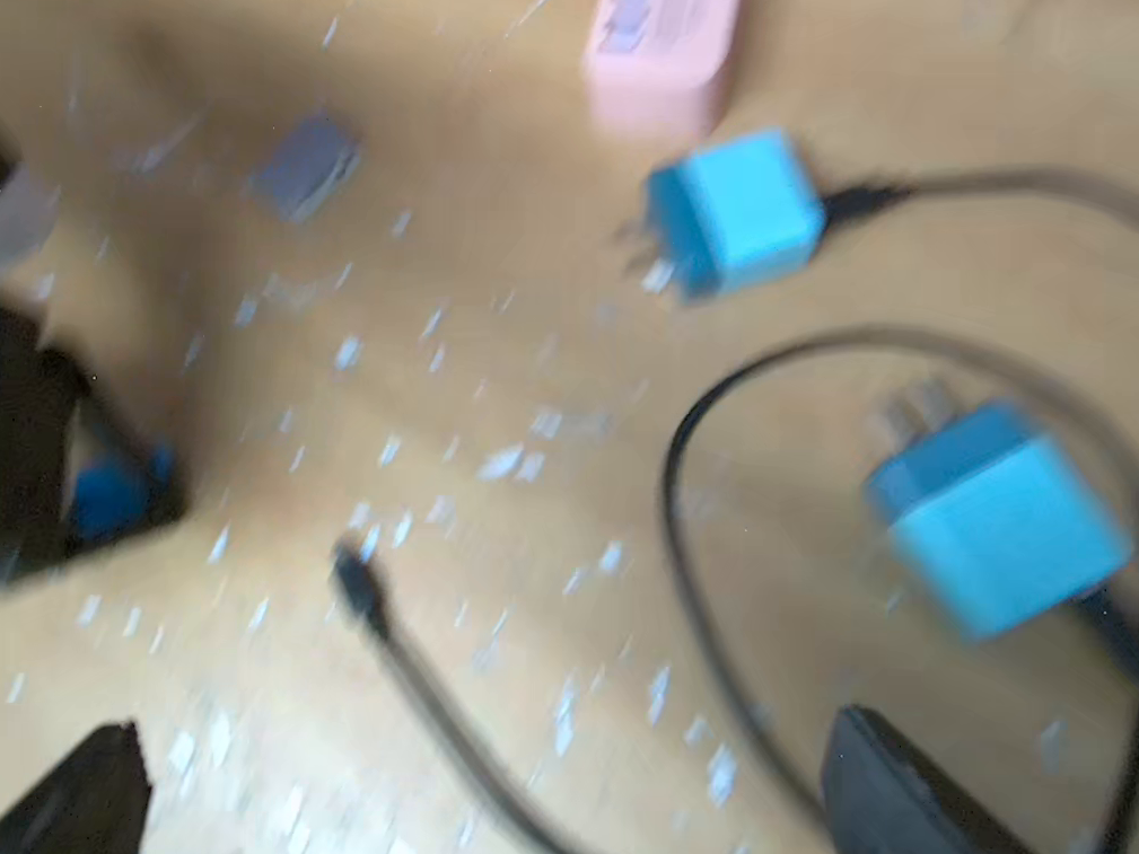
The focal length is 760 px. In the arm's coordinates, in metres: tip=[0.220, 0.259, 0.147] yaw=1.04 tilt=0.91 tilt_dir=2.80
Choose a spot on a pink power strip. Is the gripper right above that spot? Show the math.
Pink power strip: pixel (660, 38)
Going straight down, the gripper lands at: (588, 723)
Offset right in the picture ~ 0.041 m
Offset up in the picture ~ 0.204 m
Picture right, in the arm's axes = (cos(yaw), sin(yaw)) = (cos(1.04), sin(1.04)) = (0.506, 0.862)
Picture up, in the arm's axes = (-sin(yaw), cos(yaw)) = (-0.862, 0.506)
Move = offset right * picture right + offset up * picture up = 0.041 * (0.506, 0.862) + 0.204 * (-0.862, 0.506) = (-0.155, 0.139) m
New position = tip + move = (0.220, 0.259) + (-0.155, 0.139) = (0.065, 0.398) m
Distance to move = sqrt((-0.155)**2 + 0.139**2) = 0.208 m
Lined up (within 0.02 m)? 0.208 >= 0.02, so no
